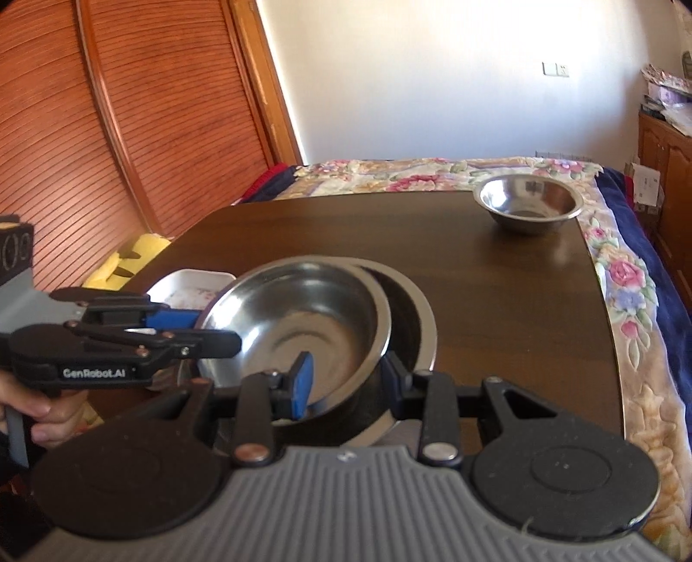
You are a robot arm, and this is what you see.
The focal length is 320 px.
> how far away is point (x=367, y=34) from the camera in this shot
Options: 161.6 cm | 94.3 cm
161.6 cm
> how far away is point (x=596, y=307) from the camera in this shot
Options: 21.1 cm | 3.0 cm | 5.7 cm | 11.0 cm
21.1 cm
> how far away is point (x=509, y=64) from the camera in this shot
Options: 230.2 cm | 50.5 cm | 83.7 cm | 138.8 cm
138.8 cm
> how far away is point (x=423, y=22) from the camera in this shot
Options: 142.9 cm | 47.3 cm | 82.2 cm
142.9 cm
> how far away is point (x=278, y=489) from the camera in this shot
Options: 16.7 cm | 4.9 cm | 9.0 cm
4.9 cm
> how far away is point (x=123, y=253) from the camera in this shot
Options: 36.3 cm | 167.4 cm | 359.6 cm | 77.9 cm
77.9 cm
